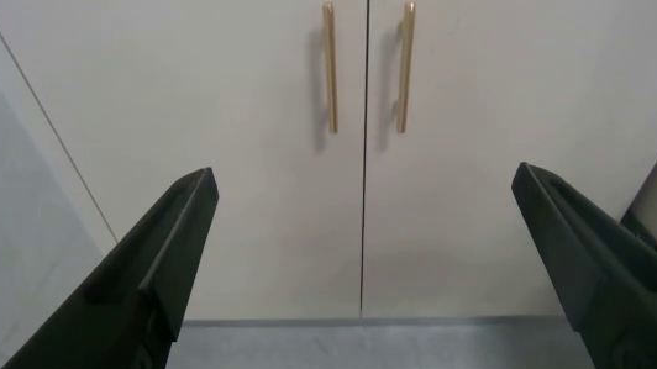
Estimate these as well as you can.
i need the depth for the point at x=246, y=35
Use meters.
I'd estimate 0.436m.
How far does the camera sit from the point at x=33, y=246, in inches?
21.2in.
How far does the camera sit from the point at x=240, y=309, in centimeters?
The point at x=240, y=309 sits about 78.4cm away.
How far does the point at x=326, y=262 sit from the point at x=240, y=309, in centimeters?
The distance is about 22.3cm.
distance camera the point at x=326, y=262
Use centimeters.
It's about 68.9cm away.
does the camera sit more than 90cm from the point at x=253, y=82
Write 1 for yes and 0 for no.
0
